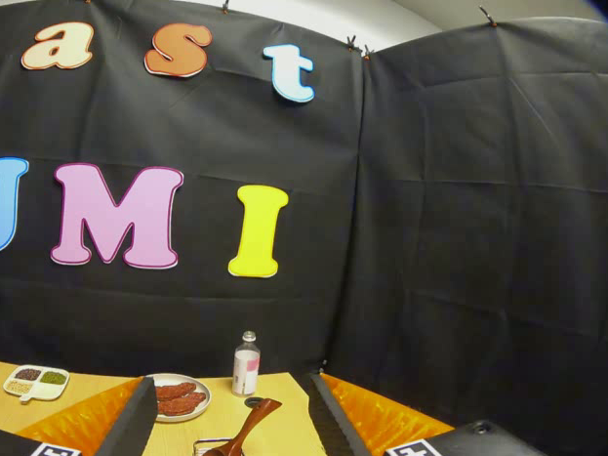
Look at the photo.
Depth to the surface at (423, 203), please.
a. 56.9 cm
b. 95.6 cm
b. 95.6 cm
Need depth of the divided dish at (38, 381) from the camera.
a. 44.4 cm
b. 10.7 cm
c. 21.8 cm
d. 90.7 cm
a. 44.4 cm
depth from camera for the small bottle at (246, 364)
a. 110.2 cm
b. 320.9 cm
c. 188.0 cm
d. 64.6 cm
d. 64.6 cm
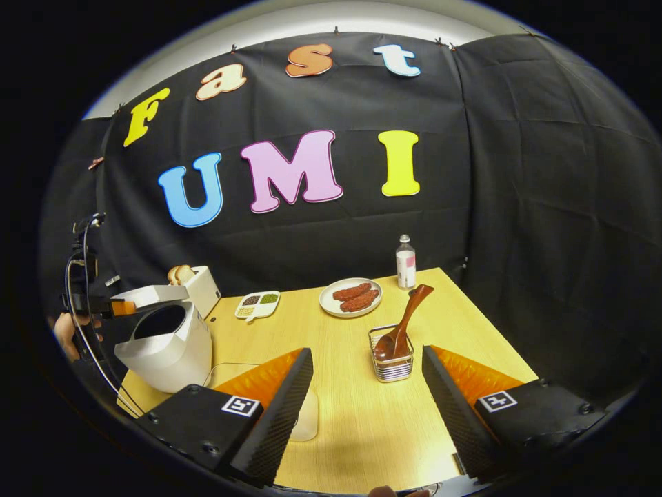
Depth to the table at (349, 414), please.
a. 29.0 cm
b. 10.0 cm
c. 17.1 cm
d. 49.4 cm
a. 29.0 cm
Need depth of the chopstick holder at (392, 364) from the camera.
a. 7.8 cm
b. 3.8 cm
c. 33.4 cm
d. 16.1 cm
c. 33.4 cm
depth from camera for the wooden spoon at (405, 324)
a. 57.4 cm
b. 24.0 cm
c. 37.1 cm
c. 37.1 cm
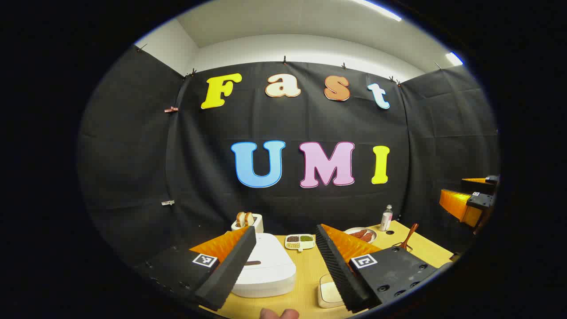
Depth to the surface at (312, 131), please.
a. 81.8 cm
b. 215.2 cm
c. 132.7 cm
a. 81.8 cm
Need depth of the small bottle at (386, 217) from the camera.
a. 59.3 cm
b. 246.0 cm
c. 120.7 cm
d. 501.3 cm
a. 59.3 cm
depth from camera for the surface at (305, 182)
a. 116.7 cm
b. 81.1 cm
b. 81.1 cm
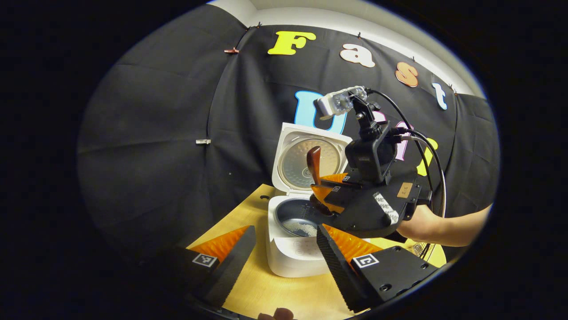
Depth to the surface at (283, 73), please.
a. 67.6 cm
b. 8.2 cm
c. 16.5 cm
d. 33.4 cm
a. 67.6 cm
Need depth of the open rice cooker at (293, 249) from the camera.
a. 10.4 cm
b. 21.1 cm
b. 21.1 cm
depth from camera for the surface at (238, 72)
a. 68.8 cm
b. 48.6 cm
a. 68.8 cm
